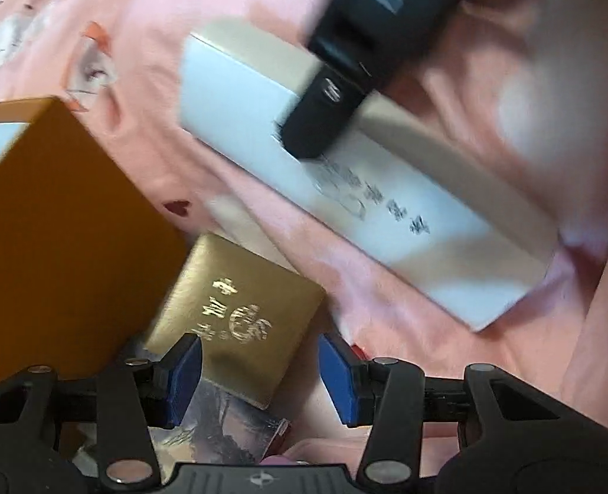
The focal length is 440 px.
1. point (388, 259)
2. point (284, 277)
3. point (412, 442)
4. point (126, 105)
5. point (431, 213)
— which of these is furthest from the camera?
point (126, 105)

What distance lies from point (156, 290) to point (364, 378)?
0.139 meters

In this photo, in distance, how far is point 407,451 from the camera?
68mm

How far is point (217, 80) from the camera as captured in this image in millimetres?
144

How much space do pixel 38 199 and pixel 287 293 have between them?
0.346 feet

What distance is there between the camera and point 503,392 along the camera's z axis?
0.087 m

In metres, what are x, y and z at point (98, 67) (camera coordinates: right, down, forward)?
(-0.142, -0.128, 0.268)

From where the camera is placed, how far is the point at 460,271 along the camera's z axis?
0.137 m

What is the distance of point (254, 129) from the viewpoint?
0.149 metres

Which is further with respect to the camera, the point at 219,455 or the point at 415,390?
the point at 219,455

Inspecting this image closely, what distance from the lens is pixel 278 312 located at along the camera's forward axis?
171 millimetres

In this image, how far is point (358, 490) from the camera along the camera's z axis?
59 mm

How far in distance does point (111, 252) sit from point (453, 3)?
171 millimetres

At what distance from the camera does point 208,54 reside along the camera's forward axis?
0.139 metres

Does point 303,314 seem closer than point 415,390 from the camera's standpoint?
No

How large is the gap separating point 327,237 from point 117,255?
96mm

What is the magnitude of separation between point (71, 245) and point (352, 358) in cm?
12.3

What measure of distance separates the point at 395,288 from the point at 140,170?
0.141 m

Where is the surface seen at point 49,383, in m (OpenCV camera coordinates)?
(-0.054, 0.030, 0.079)

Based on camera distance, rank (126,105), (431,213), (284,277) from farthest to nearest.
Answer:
1. (126,105)
2. (284,277)
3. (431,213)

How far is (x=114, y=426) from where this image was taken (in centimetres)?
7.1

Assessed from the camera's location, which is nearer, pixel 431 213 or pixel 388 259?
pixel 431 213

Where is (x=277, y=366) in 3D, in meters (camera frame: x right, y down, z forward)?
(-0.010, 0.046, 0.165)
